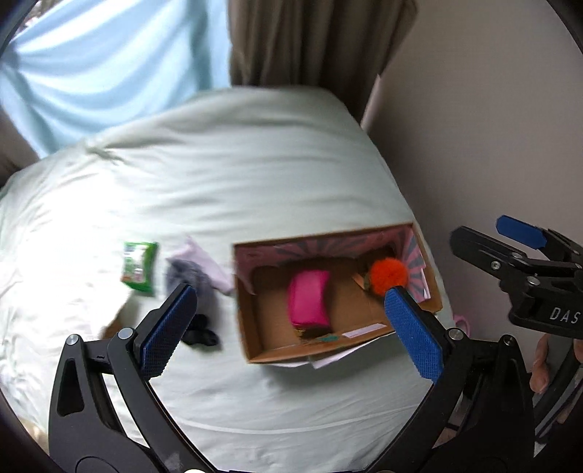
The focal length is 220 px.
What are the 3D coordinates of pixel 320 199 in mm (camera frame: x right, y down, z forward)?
(75, -67, 535)

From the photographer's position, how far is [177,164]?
531 mm

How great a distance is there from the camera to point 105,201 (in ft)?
1.502

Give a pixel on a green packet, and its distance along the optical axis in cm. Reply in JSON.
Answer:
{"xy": [139, 267], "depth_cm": 38.0}

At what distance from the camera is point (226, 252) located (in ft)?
1.460

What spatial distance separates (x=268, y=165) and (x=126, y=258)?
0.412 m

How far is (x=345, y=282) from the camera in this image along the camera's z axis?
1.408ft

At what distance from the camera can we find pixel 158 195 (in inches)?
19.18

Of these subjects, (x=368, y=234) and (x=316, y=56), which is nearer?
(x=368, y=234)

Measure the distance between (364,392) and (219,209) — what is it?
0.496 metres

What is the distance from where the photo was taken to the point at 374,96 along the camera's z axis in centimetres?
67.7

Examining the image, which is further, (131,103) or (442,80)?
(131,103)

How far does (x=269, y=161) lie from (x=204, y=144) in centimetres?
19.2

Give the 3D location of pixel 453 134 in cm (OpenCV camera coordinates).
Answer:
(42.1, -24.0, 42.9)

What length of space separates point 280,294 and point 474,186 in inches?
20.48

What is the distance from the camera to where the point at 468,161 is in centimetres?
40.7

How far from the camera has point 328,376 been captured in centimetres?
34.4

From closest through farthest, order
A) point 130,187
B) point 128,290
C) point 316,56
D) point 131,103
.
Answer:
point 128,290
point 130,187
point 316,56
point 131,103
